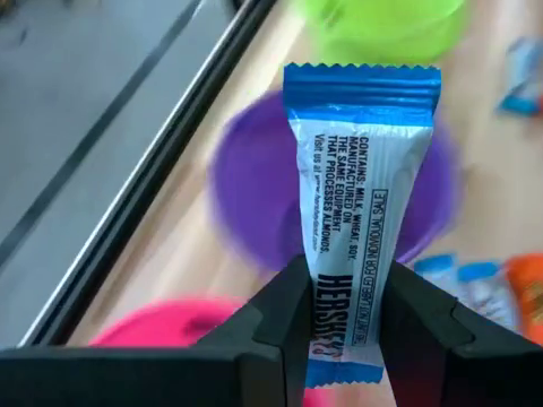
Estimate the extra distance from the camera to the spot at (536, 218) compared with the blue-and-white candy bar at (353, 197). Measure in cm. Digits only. 20.7
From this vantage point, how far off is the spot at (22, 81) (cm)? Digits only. 195.4
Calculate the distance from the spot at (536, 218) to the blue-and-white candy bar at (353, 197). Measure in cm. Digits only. 29.1
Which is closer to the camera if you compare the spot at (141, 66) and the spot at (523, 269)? spot at (523, 269)
